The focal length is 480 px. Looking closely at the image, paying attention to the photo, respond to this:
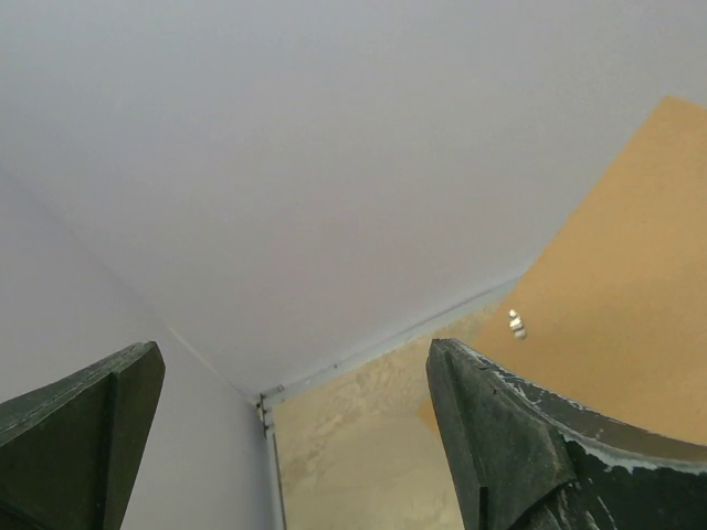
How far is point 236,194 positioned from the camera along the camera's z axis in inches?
21.82

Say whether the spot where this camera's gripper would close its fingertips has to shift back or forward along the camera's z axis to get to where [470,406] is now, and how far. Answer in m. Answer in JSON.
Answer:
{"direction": "back", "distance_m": 0.029}

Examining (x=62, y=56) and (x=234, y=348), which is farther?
(x=234, y=348)

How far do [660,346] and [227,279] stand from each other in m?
0.478

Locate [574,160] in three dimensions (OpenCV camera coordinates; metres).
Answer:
(0.283, -0.134, 0.630)

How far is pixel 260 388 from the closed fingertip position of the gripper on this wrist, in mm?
656

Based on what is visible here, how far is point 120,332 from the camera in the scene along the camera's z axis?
537 mm

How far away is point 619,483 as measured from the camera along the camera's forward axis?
6.1 cm

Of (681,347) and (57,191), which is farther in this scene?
(57,191)

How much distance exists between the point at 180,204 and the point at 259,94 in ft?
0.522

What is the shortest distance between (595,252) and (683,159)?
0.262ft

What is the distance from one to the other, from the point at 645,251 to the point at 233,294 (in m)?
0.476

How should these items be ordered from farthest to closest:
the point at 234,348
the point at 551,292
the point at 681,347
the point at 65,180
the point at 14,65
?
the point at 234,348
the point at 65,180
the point at 14,65
the point at 551,292
the point at 681,347

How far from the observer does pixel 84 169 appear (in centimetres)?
49.8

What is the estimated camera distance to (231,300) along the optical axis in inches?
25.41

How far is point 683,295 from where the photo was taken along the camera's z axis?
12.72 inches

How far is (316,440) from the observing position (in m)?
0.664

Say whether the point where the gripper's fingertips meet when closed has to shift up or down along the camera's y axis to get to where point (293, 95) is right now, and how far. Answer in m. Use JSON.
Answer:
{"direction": "up", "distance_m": 0.207}

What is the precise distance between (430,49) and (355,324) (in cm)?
39.1

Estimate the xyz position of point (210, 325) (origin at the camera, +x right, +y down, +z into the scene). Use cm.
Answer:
(-20.5, 8.6, 66.3)

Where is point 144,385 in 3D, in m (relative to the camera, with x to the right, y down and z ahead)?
(-0.058, 0.033, 0.127)

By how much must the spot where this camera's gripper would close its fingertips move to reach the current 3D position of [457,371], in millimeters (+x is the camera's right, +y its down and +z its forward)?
(46, 2, -19)

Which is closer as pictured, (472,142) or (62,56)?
(62,56)

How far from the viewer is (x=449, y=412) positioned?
0.136 meters

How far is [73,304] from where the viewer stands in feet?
1.585

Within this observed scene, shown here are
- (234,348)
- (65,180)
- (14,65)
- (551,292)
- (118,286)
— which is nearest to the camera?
(551,292)

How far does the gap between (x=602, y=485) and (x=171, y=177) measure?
53.4cm
